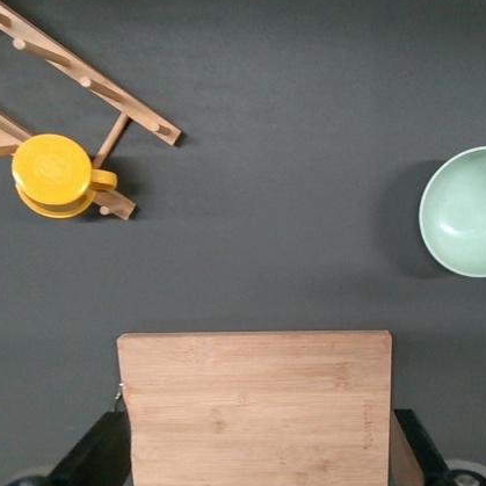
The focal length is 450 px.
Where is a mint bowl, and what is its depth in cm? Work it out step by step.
Position in the image: (484, 210)
Endpoints: (485, 146), (485, 276)
Size in the image = 276 - 146 = 130 px
True size: about 13.5 cm
Distance from the camera = focal length * true size / size in the image = 450 * 13.5 / 130 = 46.7 cm
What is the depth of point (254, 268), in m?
0.535
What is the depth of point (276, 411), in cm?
55.6
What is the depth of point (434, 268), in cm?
52.8
